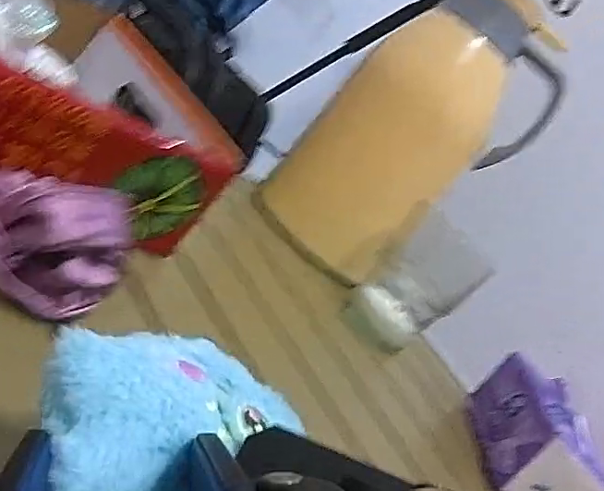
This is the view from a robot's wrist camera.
1. Am I right that the surface at (54, 12) is closer to the camera than the surface at (377, 183), or not? Return a boolean.
True
2. From this vantage point, how far off is the surface at (246, 26), in cm? No need to be exact.
125 cm.
3. From this vantage point, how far off is the surface at (368, 137), in cm? No need to be exact.
58 cm.
4. The surface at (528, 444) to the surface at (452, 139), how far, in cm? No need to be exact.
25 cm.
5. Which sits closer to the camera, the surface at (528, 444) or the surface at (452, 139), in this frame?
The surface at (528, 444).
